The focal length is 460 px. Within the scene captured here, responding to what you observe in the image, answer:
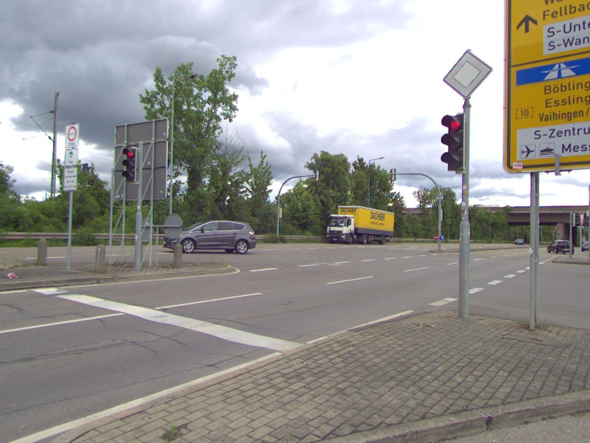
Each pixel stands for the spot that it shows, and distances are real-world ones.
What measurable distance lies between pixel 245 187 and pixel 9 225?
2414cm

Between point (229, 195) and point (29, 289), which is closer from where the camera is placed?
point (29, 289)

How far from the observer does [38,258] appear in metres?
12.7

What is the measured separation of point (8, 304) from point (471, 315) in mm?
7631

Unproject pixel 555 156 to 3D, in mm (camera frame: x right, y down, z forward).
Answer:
(3869, -934, 7208)

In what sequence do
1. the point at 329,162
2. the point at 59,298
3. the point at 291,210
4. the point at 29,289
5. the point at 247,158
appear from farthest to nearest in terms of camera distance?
the point at 329,162 → the point at 291,210 → the point at 247,158 → the point at 29,289 → the point at 59,298

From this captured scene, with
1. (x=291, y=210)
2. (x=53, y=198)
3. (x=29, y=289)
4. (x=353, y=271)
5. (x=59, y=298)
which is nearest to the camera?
(x=59, y=298)

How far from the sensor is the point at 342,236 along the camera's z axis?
49.6 meters

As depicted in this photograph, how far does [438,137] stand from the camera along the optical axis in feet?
25.9

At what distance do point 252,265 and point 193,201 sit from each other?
23.1 meters

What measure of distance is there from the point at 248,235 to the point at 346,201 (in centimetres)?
3477

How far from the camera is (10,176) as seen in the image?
136ft

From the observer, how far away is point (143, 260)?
48.2 ft

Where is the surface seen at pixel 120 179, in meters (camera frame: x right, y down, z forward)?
(-5.56, -1.29, 14.41)

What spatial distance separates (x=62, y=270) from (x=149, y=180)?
12.6 feet

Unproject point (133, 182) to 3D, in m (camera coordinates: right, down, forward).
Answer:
(-5.13, -1.17, 14.30)

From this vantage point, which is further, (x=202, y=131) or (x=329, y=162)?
(x=329, y=162)

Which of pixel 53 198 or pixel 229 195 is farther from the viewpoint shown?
pixel 229 195

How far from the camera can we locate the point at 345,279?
527 inches

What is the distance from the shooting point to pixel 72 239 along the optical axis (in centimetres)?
2454

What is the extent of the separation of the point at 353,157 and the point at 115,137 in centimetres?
5192

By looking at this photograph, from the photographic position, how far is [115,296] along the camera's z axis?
850 cm

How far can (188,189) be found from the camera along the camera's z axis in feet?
123
